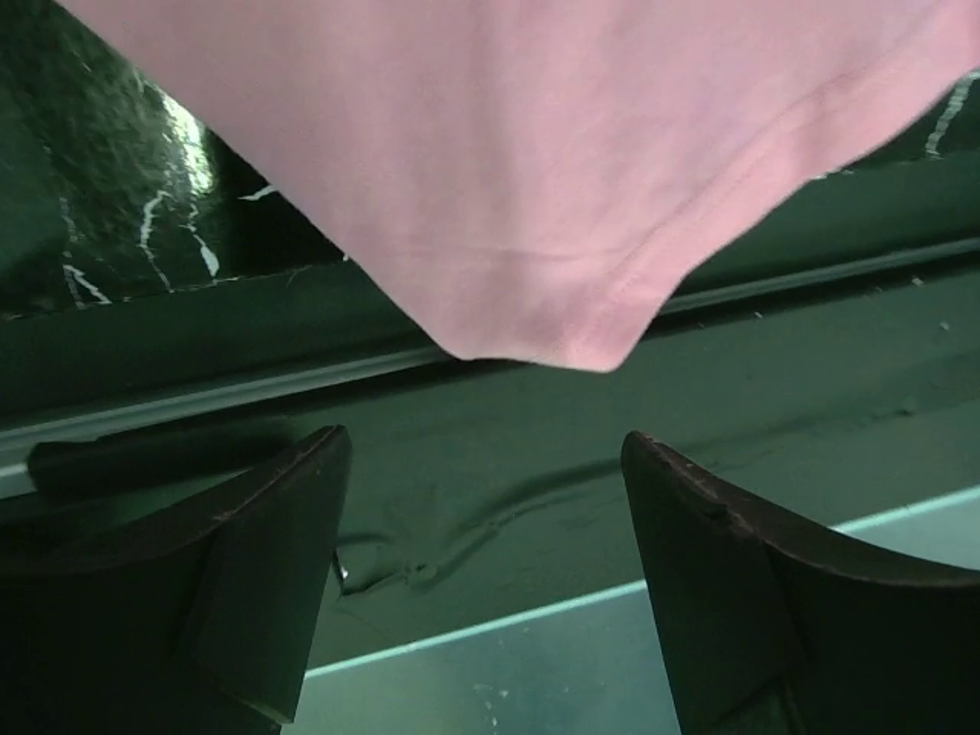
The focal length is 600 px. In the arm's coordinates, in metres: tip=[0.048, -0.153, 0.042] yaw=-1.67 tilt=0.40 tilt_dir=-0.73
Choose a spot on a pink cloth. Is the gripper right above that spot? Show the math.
Pink cloth: pixel (525, 164)
Going straight down, the gripper lands at: (454, 370)
Error right in the picture ≈ 0.017 m
Error up in the picture ≈ 0.062 m
Picture right, in the arm's axes = (cos(yaw), sin(yaw)) = (cos(-1.67), sin(-1.67)) = (-0.099, -0.995)
Picture up, in the arm's axes = (-sin(yaw), cos(yaw)) = (0.995, -0.099)
Move = error right × picture right + error up × picture up = 0.017 × (-0.099, -0.995) + 0.062 × (0.995, -0.099) = (0.060, -0.023) m
Target = tip + move = (0.048, -0.153) + (0.060, -0.023) = (0.108, -0.176) m
Distance to move = √(0.060² + (-0.023)²) = 0.064 m
Lined up (within 0.02 m)? 0.064 ≥ 0.02, so no
